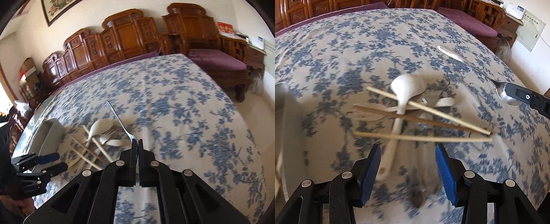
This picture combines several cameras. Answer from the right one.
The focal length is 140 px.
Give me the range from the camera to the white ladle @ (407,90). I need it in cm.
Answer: About 19.5 cm.
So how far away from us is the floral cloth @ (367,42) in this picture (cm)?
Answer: About 30.6 cm.
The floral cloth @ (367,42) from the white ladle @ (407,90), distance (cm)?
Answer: About 20.6 cm.
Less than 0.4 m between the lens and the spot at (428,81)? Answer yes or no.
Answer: Yes.
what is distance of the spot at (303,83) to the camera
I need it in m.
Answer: About 0.208 m.
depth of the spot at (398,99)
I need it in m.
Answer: About 0.194 m.
